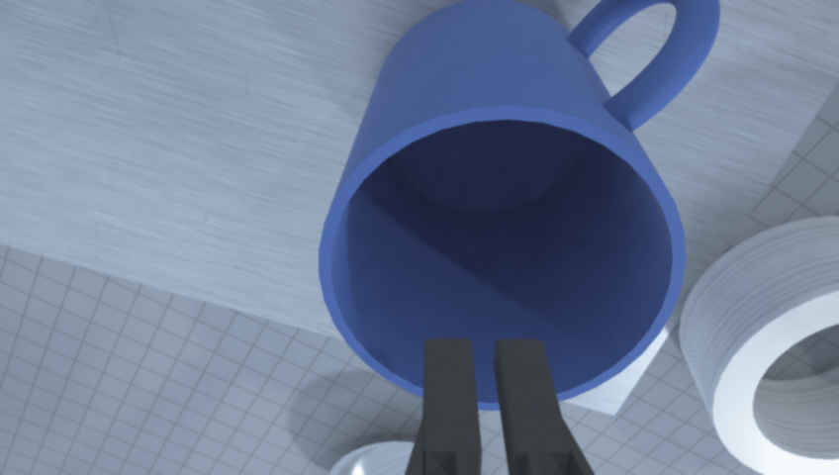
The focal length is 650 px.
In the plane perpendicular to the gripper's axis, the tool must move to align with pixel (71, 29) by 14.6 centimeters left and 3.2 centimeters up.
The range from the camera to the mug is 26.9 centimeters.
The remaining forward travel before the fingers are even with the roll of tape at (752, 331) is 10.8 centimeters.
